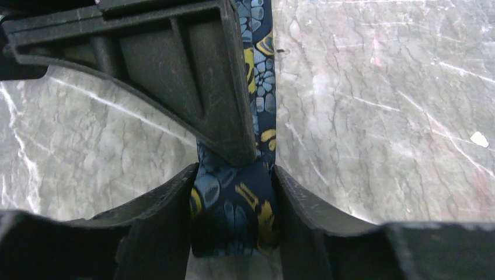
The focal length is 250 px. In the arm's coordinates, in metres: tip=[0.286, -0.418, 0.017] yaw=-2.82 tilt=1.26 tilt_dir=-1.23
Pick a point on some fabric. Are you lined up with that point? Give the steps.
Fabric: at (234, 206)
Going straight down, the gripper lands at: (236, 171)
Error right in the picture: about 0.002 m
Error up in the picture: about -0.024 m
Picture right, in the arm's axes = (cos(yaw), sin(yaw)) = (cos(-2.82), sin(-2.82)) = (-0.949, -0.316)
Picture up, in the arm's axes = (-sin(yaw), cos(yaw)) = (0.316, -0.949)
Move = error right * picture right + error up * picture up = 0.002 * (-0.949, -0.316) + (-0.024) * (0.316, -0.949) = (-0.009, 0.022) m
Target = tip + move = (0.286, -0.418) + (-0.009, 0.022) = (0.277, -0.396) m
Length of the move = sqrt((-0.009)^2 + 0.022^2) = 0.024 m
Lined up (within 0.02 m)? 0.024 >= 0.02, so no
